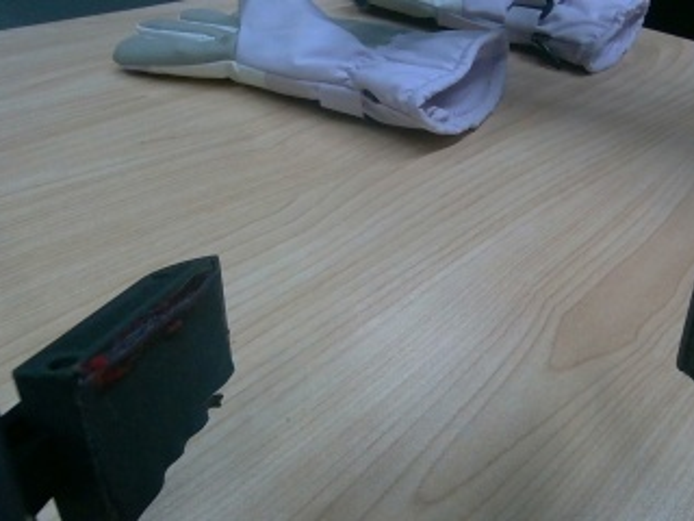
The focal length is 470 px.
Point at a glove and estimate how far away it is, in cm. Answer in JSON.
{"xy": [408, 79], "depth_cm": 23.6}
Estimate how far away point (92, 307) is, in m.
0.160
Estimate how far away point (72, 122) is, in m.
0.259
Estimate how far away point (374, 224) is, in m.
0.200
